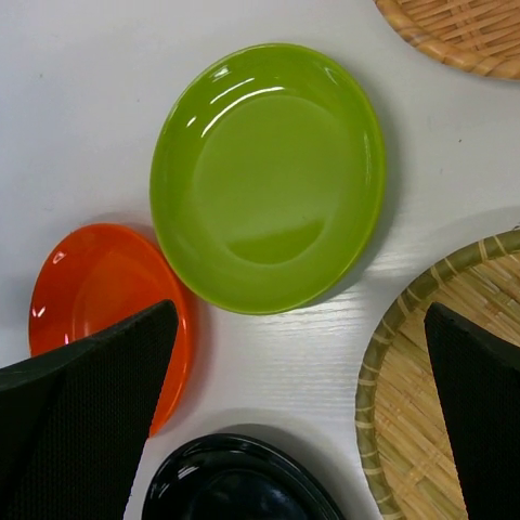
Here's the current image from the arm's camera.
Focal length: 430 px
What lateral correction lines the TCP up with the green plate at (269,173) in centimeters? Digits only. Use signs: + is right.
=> -2.2
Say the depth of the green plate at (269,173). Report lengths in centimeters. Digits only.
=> 24.6
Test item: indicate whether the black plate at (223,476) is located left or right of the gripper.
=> left
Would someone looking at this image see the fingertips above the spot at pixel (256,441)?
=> yes
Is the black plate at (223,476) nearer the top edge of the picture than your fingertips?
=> no
